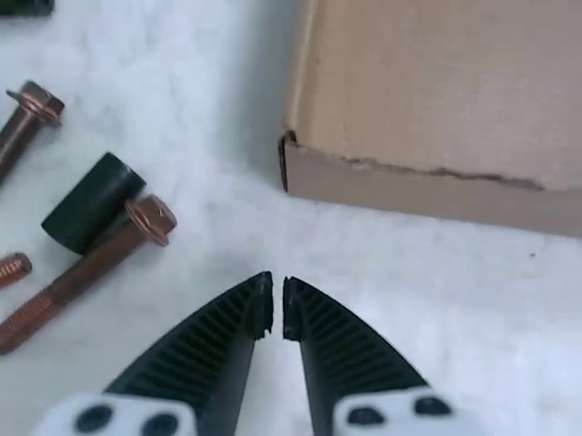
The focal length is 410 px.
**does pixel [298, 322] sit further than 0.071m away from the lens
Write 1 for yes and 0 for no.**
1

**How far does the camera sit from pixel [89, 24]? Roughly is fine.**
The depth is 0.17m.

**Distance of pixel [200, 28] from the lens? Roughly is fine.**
Its depth is about 0.17m.

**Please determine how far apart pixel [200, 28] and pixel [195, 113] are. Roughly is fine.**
The distance is about 0.04m.

